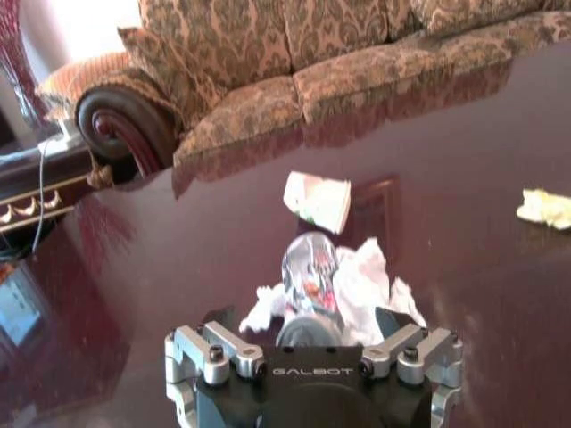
Of the two, the point at (343, 51) and the point at (46, 252), the farther is the point at (343, 51).
From where the picture was taken, the point at (300, 109) is about 1115 mm away.
The point at (206, 59) and the point at (111, 159) differ in depth, and the closer of them is the point at (111, 159).
The depth at the point at (53, 50) is 1777 mm.
